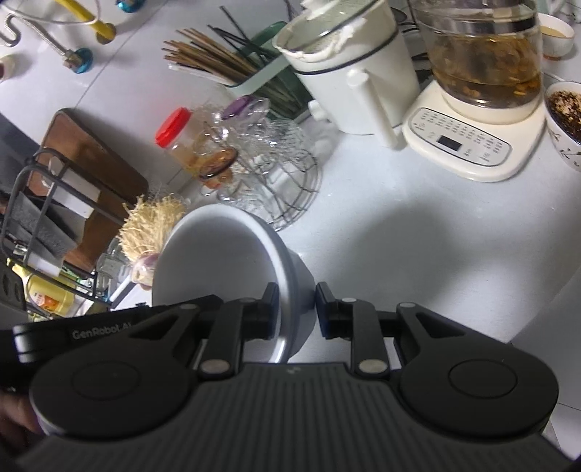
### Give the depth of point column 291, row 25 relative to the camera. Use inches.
13.4 in or so.

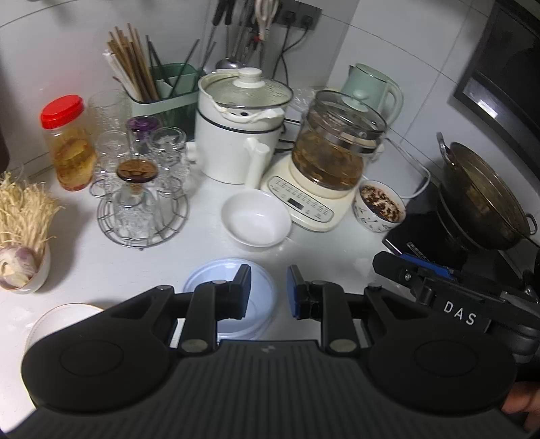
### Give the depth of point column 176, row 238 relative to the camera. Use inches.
15.6 in or so.

